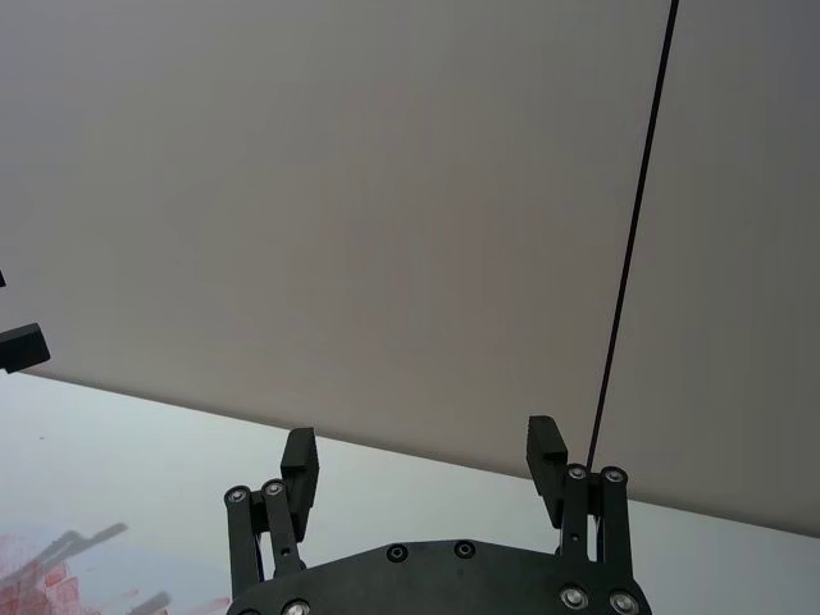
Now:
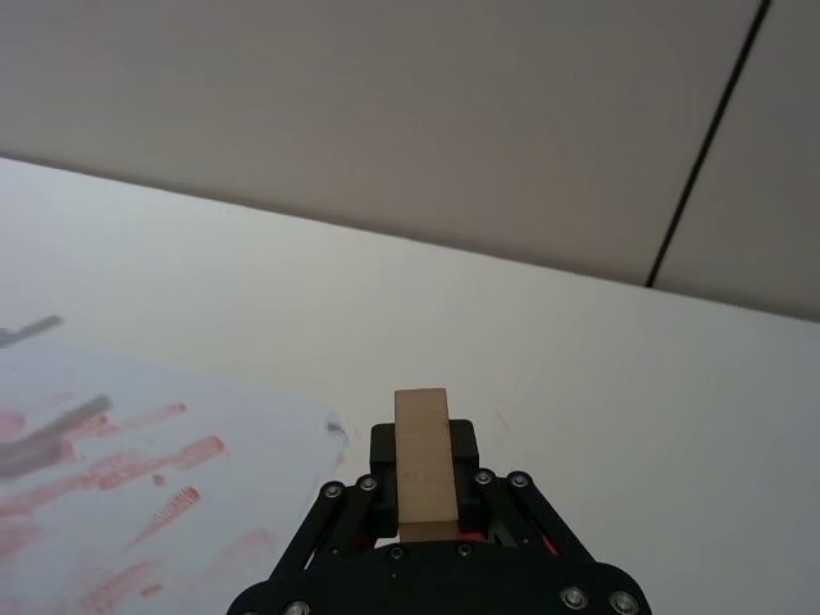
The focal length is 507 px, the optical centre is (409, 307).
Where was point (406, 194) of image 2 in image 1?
[396, 428]
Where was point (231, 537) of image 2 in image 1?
out of view
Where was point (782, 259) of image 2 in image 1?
[671, 481]
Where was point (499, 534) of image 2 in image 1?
on the gripper
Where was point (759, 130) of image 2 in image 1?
[633, 395]
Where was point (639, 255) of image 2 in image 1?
hidden
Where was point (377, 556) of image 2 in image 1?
on the gripper
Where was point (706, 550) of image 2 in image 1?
out of view
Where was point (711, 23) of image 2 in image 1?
[589, 334]
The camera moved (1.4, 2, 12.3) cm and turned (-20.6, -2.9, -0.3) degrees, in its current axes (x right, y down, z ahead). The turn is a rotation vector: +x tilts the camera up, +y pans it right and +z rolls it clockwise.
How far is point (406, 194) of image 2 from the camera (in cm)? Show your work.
Match in image 1: (396, 428)
Lens distortion: small
With the camera's turn undone = (396, 428) rotated by (20.6, 2.9, 0.3) degrees = (422, 243)
Shift in y = 243 - 194 = 49 px
Pixels from centre = 243 - 307 = -64 px
Depth = (focal length × move down - pixels from centre × move ahead) / shift = (507 × 2 - (-64) × 12.3) / 49 = (1014 - (-787.2)) / 49 = 1801.2 / 49 = 36.8 cm
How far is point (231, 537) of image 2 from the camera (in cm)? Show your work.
Match in image 1: out of view, so can't triangulate
Estimated depth ≈ 21.0 cm
